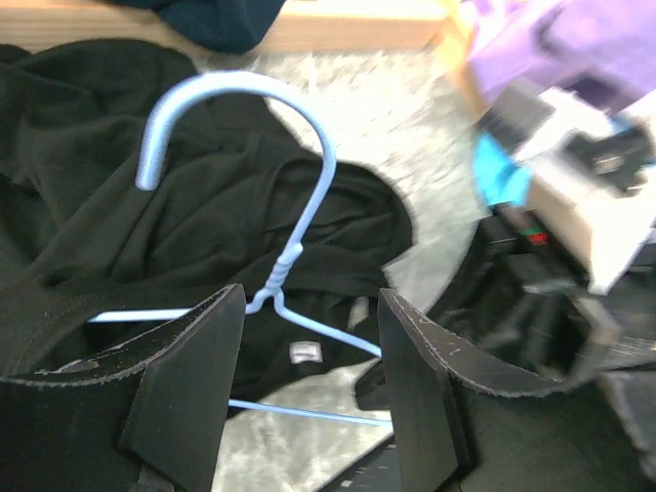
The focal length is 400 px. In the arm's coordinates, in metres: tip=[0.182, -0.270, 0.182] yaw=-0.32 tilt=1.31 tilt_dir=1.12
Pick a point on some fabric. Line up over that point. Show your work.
Fabric: at (92, 245)
Where the gripper would land: (214, 353)
Gap right in the picture ~ -0.089 m
Gap up in the picture ~ 0.057 m
Picture right, in the arm's axes = (cos(yaw), sin(yaw)) = (cos(-0.32), sin(-0.32)) = (0.949, -0.315)
Picture up, in the arm's axes = (-sin(yaw), cos(yaw)) = (0.315, 0.949)
Move = gap right * picture right + gap up * picture up = -0.089 * (0.949, -0.315) + 0.057 * (0.315, 0.949) = (-0.067, 0.082) m
Target = tip + move = (0.182, -0.270) + (-0.067, 0.082) = (0.115, -0.188) m
Length of the move = sqrt((-0.067)**2 + 0.082**2) = 0.106 m
Lined up already (within 0.02 m)? 0.106 >= 0.02, so no
